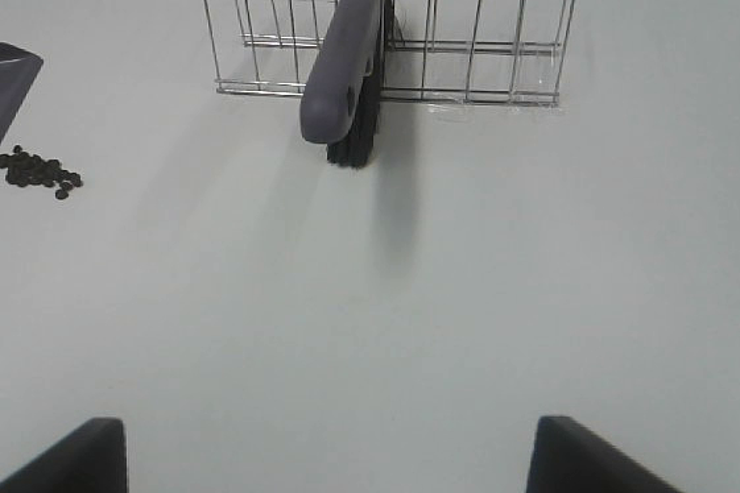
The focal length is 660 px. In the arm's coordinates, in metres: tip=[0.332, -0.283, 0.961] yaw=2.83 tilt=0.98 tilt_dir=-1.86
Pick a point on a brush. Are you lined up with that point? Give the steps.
Brush: at (346, 63)
Going straight down, the gripper lands: below the picture
Gap right in the picture ≈ 0.011 m
Gap up in the picture ≈ 0.272 m
Picture right, in the arm's axes = (cos(yaw), sin(yaw)) = (cos(2.83), sin(2.83)) = (-0.952, 0.307)
Picture up, in the arm's axes = (-sin(yaw), cos(yaw)) = (-0.307, -0.952)
Move = gap right × picture right + gap up × picture up = 0.011 × (-0.952, 0.307) + 0.272 × (-0.307, -0.952) = (-0.094, -0.256) m
Goal = tip + move = (0.332, -0.283) + (-0.094, -0.256) = (0.238, -0.539) m
Length of the move = √((-0.094)² + (-0.256)²) = 0.273 m
Lined up (within 0.02 m)? 0.273 ≥ 0.02, so no
